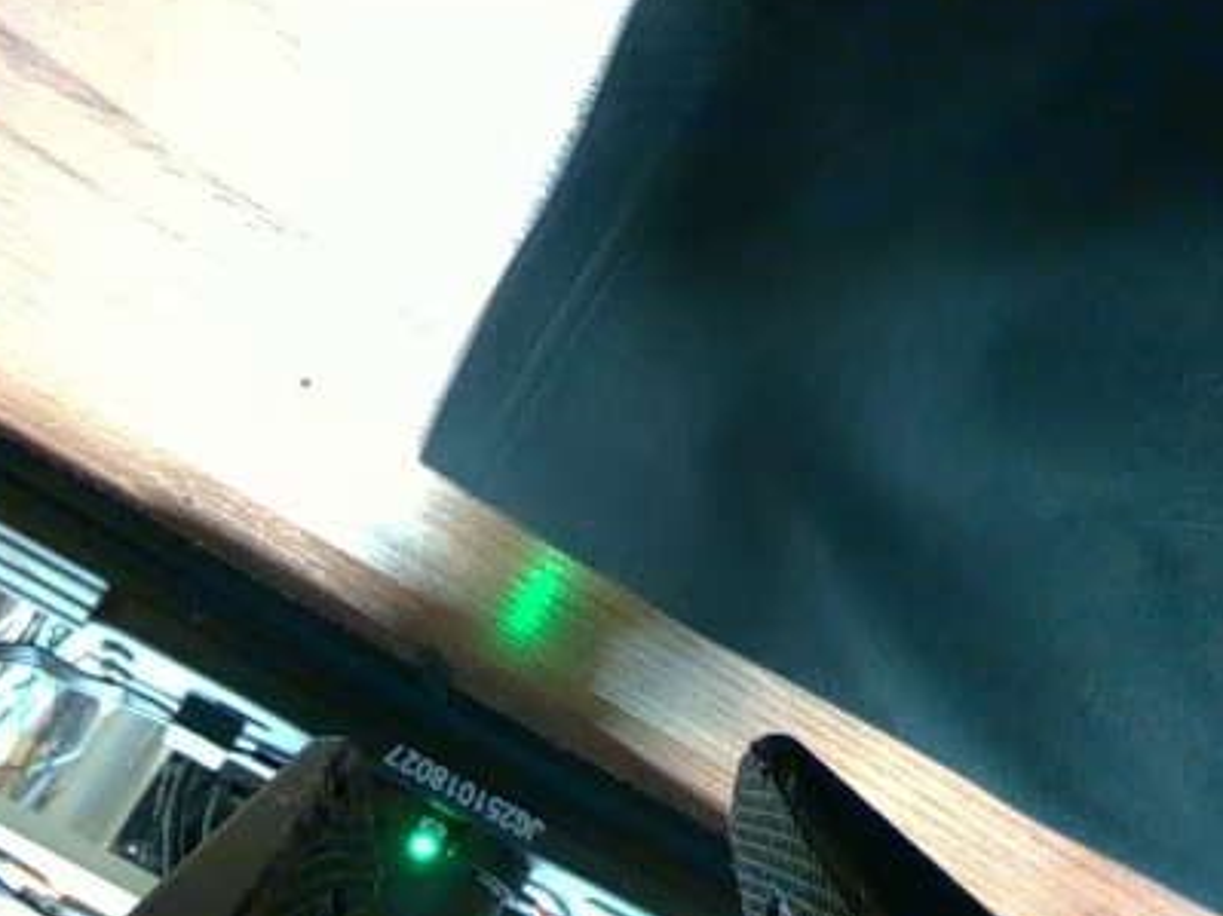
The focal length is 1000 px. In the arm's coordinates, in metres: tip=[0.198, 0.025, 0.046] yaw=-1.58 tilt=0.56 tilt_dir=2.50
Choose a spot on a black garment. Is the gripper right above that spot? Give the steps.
Black garment: at (991, 372)
Spot straight below the gripper: (710, 357)
Offset right in the picture: about 0.032 m
Offset up in the picture: about 0.011 m
Picture right, in the arm's axes = (cos(yaw), sin(yaw)) = (cos(-1.58), sin(-1.58)) = (-0.009, -1.000)
Picture up, in the arm's axes = (-sin(yaw), cos(yaw)) = (1.000, -0.009)
Move = offset right * picture right + offset up * picture up = 0.032 * (-0.009, -1.000) + 0.011 * (1.000, -0.009) = (0.011, -0.032) m
Target = tip + move = (0.198, 0.025) + (0.011, -0.032) = (0.209, -0.007) m
Distance to move = sqrt(0.011^2 + (-0.032)^2) = 0.034 m
Lined up (within 0.02 m)? 0.034 >= 0.02, so no
